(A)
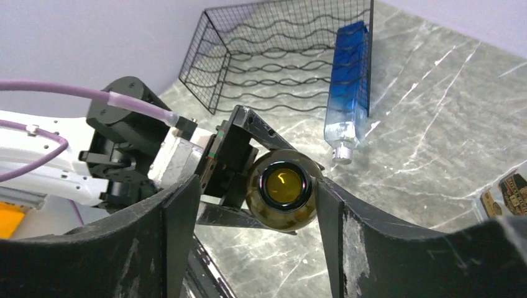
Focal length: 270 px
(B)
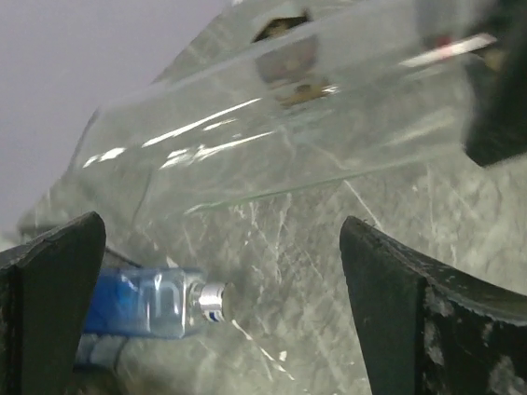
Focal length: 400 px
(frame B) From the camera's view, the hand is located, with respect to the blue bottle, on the right.
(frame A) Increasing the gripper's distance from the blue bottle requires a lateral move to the left.
